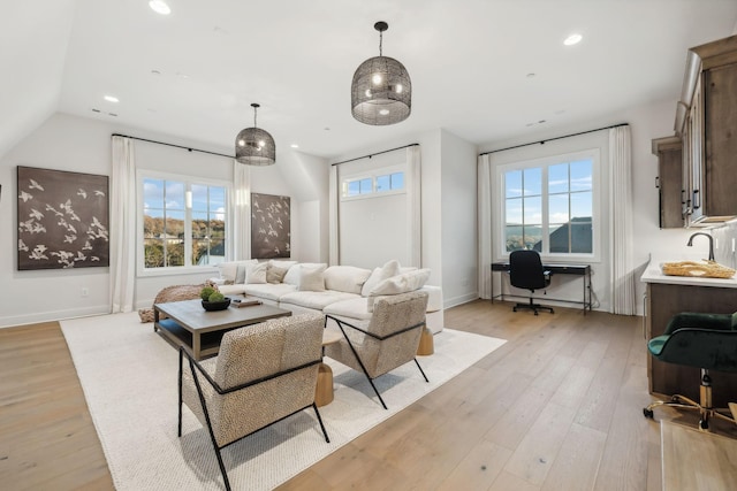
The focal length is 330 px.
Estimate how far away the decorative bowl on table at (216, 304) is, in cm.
365.8
